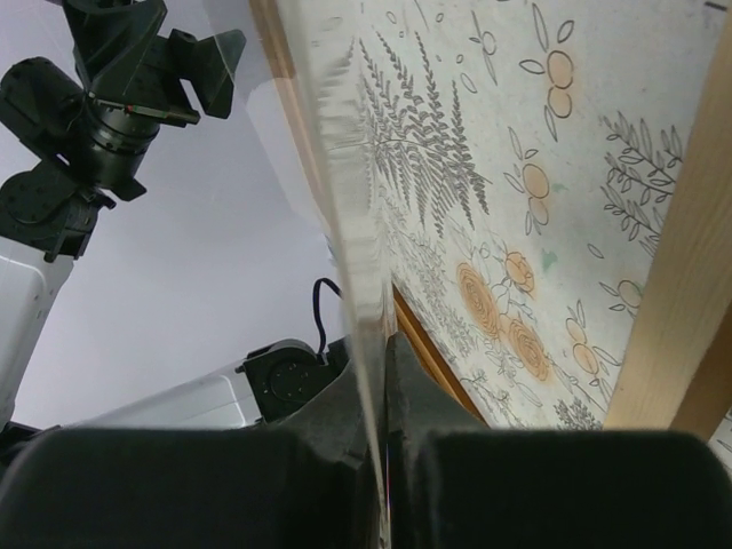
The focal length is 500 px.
I'd like the distance from the camera to pixel [475, 302]. (in mm) Just the number.
Answer: 240
Depth to pixel [245, 410], please. (in mm) Just the number.
Answer: 467
Which of these is closer to the viewer: pixel [101, 331] or pixel [714, 128]?
Answer: pixel [714, 128]
Quick one: depth of pixel [508, 137]? (in mm) Just the number.
Answer: 151
Between pixel [113, 148] and pixel [245, 410], how far is it? (in mm) Just the number.
Answer: 263
How far back from the lens is pixel [113, 148]? (in mm) Just the number.
Answer: 444
If I drew a straight line from pixel [101, 331] to pixel [233, 413], how long would it be? (in mm) Just the number.
Answer: 378
What depth would a depth sensor at the camera report for pixel [233, 413]? (in mm) Just the number.
Answer: 466
